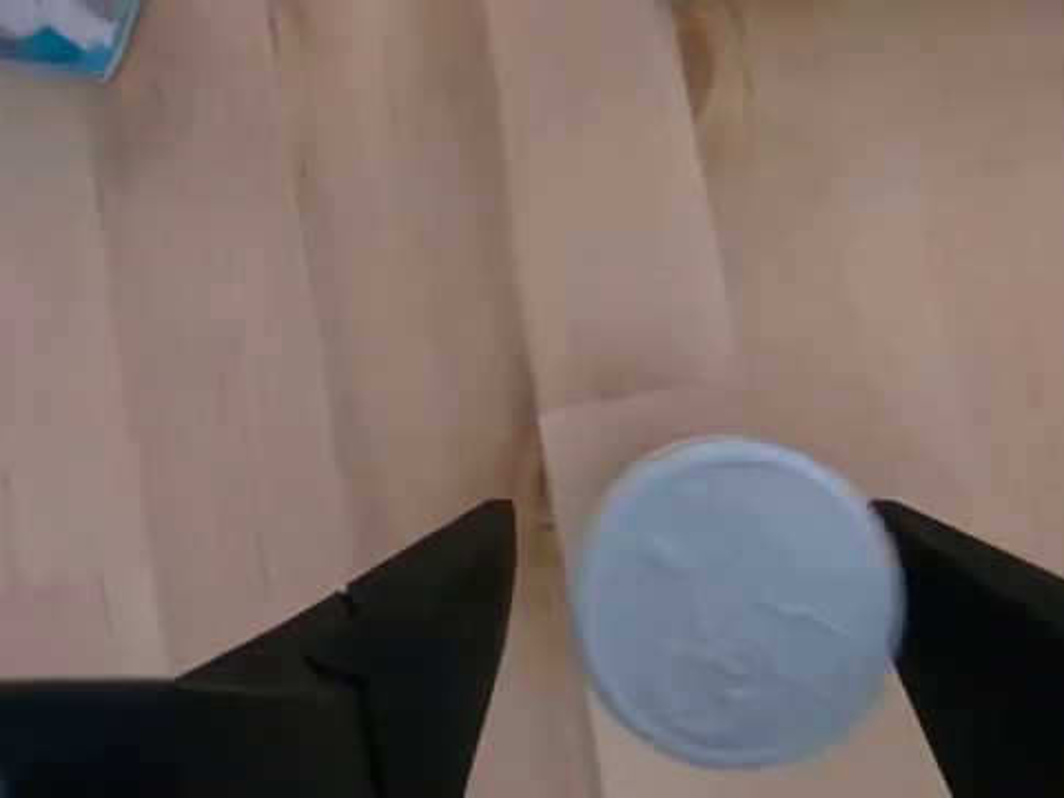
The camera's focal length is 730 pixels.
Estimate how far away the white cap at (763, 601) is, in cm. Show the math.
True span ≈ 3.7 cm
Endpoints: (575, 601), (901, 601)
Apparent span = 901 − 575 = 326 px
Distance = focal length × true span ÷ apparent span = 730 × 3.7 ÷ 326 = 8.3 cm
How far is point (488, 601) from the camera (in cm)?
9.0
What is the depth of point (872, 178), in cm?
15.9
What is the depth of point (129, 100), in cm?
16.3
